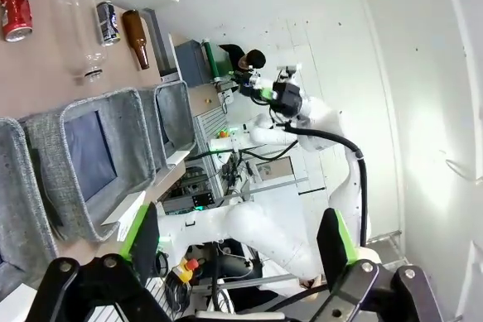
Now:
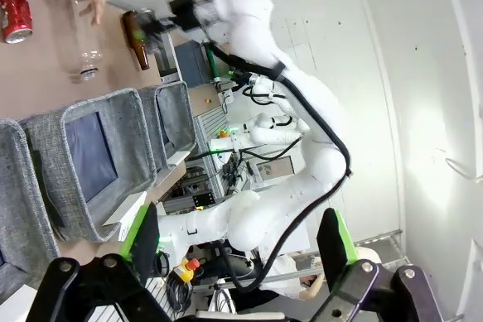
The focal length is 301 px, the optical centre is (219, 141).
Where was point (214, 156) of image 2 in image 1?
[214, 156]
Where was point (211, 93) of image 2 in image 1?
[211, 92]
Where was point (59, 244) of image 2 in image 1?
[57, 243]
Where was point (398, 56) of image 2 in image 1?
[398, 57]
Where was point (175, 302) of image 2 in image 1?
[173, 302]
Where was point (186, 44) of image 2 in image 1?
[186, 43]
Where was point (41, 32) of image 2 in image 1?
[42, 31]
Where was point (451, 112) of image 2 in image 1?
[451, 113]
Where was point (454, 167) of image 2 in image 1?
[454, 168]
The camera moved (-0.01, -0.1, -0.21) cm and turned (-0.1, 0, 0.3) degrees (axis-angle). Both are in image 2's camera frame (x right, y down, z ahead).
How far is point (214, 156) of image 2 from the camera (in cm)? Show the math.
In image 1: (214, 156)
Lens distortion: small
Corrected for the turn = (214, 156) rotated by (0.1, 0, -0.3) degrees = (214, 155)
Shift in y = 155 − 156 = -1 px, too small to triangulate
Depth ≈ 210.0 cm
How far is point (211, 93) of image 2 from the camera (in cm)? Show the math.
In image 1: (211, 92)
Lens distortion: small
Corrected for the turn = (211, 92) rotated by (0.1, 0, -0.3) degrees = (211, 92)
Shift in y = 92 − 93 = -1 px, too small to triangulate
Depth ≈ 251.4 cm
